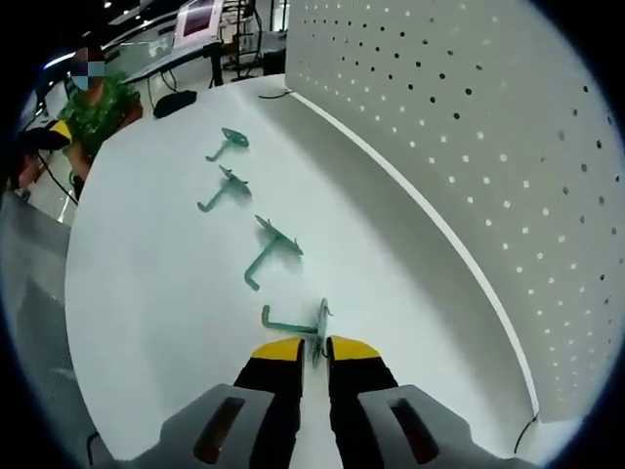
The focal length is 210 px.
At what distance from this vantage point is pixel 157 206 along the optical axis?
162mm

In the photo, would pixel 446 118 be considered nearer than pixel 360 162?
Yes

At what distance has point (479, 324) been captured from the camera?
0.433 ft

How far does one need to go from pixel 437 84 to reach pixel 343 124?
0.15m

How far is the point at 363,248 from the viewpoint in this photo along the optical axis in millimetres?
160

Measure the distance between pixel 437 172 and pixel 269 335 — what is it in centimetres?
19.2

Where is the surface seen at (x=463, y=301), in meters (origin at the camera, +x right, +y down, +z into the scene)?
(0.131, 0.053, 0.143)

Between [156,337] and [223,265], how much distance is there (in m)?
0.08

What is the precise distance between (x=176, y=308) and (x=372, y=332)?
0.14 m

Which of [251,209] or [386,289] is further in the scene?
[251,209]

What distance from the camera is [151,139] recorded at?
225mm

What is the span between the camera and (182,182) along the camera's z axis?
0.18 meters

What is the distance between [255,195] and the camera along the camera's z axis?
0.581ft

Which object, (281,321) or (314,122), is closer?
(281,321)

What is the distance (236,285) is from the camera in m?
0.14

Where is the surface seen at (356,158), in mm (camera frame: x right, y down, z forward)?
(47, -94, 218)

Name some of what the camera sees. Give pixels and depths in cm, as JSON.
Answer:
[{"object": "white pegboard", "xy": [469, 126], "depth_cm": 10.7}]

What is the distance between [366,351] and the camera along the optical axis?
0.09 metres
